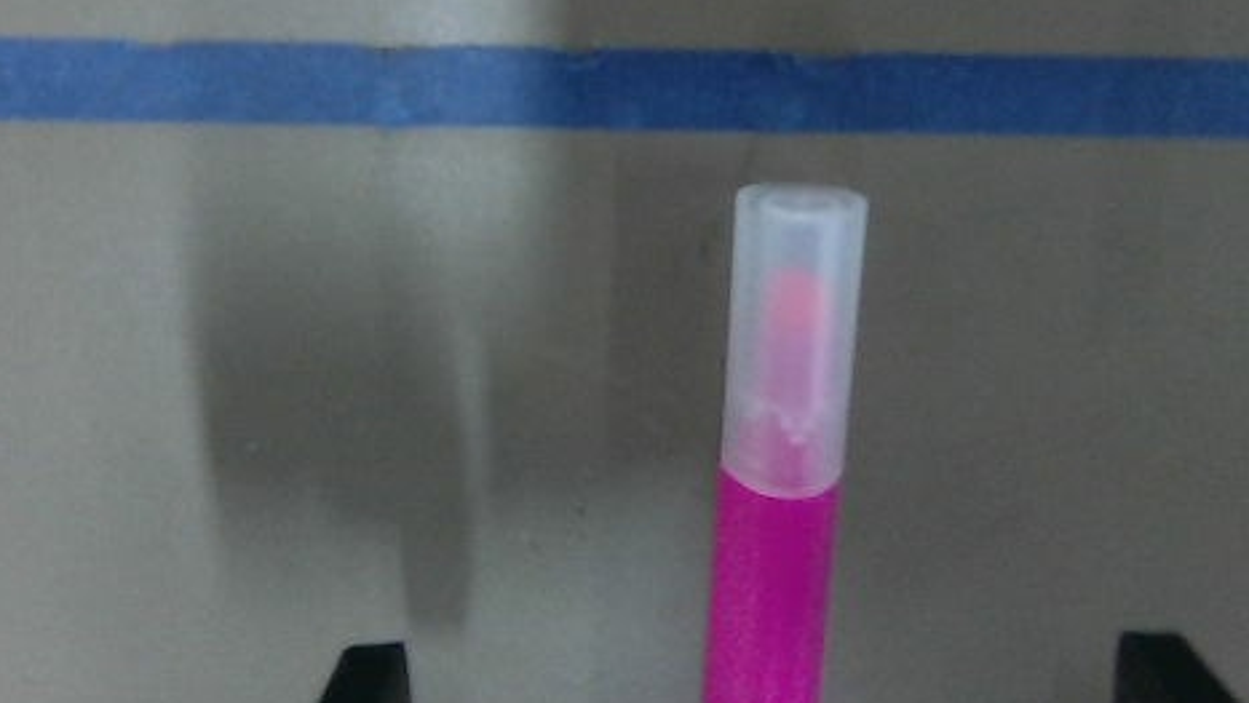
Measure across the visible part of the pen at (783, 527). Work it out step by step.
Actual size ≈ 1.6 cm
Endpoints: (719, 523), (834, 531)
Size in pixels = √((834 − 719)² + (531 − 523)²) = 115 px
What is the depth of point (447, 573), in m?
0.168
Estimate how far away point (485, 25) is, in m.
0.149
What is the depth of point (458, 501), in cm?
16.5
